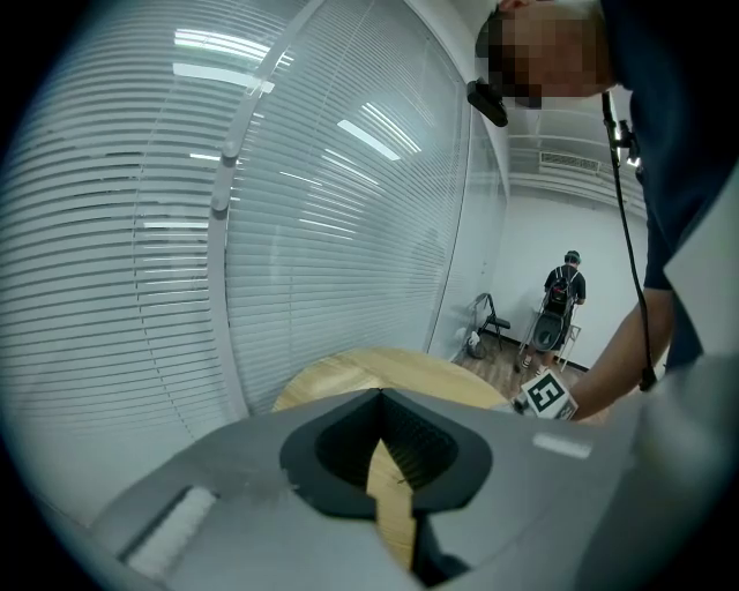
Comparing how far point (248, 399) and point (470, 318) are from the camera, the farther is point (470, 318).
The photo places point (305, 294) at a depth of 0.43 m.
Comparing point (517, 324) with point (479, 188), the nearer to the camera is point (479, 188).
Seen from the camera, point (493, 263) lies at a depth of 2.35 m.
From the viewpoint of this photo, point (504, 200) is 2.05 m away.
